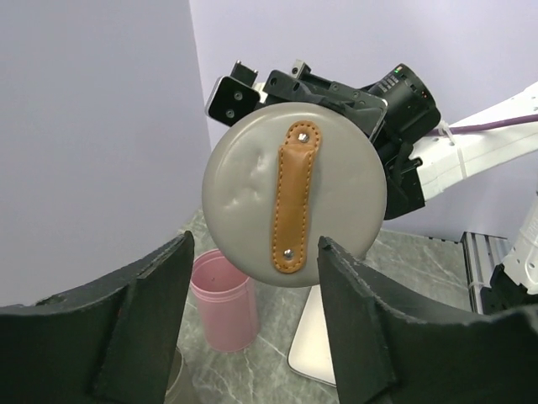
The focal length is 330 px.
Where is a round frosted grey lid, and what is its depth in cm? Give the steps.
Position in the image: (348, 185)
Edge pixels: (214, 241), (371, 145)
Apparent size = √((371 − 214)² + (241 − 145)²) = 184 px
True size ≈ 10.4 cm
Depth = focal length × true size / apparent size = 330 × 10.4 / 184 = 18.7 cm
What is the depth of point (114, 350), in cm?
7.6
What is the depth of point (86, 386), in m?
0.07
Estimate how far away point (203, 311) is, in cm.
53.7
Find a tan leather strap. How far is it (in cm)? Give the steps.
Position in the image: (298, 151)
Edge pixels: (284, 272), (303, 121)
Apparent size = √((303 − 284)² + (272 − 121)²) = 152 px
True size ≈ 8.3 cm
Depth = focal length × true size / apparent size = 330 × 8.3 / 152 = 18.0 cm
